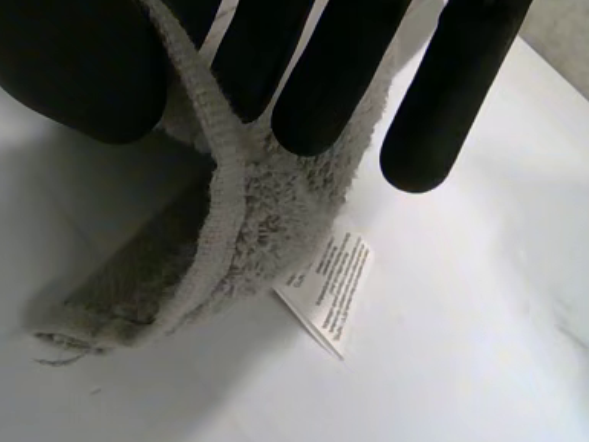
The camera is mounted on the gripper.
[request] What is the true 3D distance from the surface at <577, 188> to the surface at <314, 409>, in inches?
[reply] 11.4 in.
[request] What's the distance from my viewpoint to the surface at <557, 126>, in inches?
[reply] 17.9 in.
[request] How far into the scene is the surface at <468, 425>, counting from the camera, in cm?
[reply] 18.7 cm.
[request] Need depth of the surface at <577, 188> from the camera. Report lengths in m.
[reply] 0.384 m.
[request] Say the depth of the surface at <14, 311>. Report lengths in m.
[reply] 0.121 m.
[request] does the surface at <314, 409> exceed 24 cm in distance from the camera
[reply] Nope.
